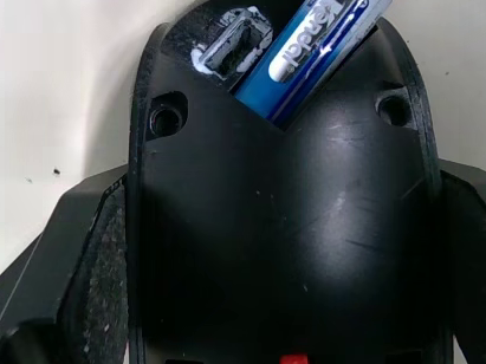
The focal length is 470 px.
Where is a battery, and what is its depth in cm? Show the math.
Location: (338, 15)
Edge pixels: (289, 22), (340, 63)
Apparent span = sqrt((340 - 289)^2 + (63 - 22)^2) = 65 px
Real span ≈ 1.3 cm
Distance = focal length * real span / apparent span = 470 * 1.3 / 65 = 9.4 cm
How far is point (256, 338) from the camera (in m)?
0.075
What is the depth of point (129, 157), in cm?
8.5
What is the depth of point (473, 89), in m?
0.108
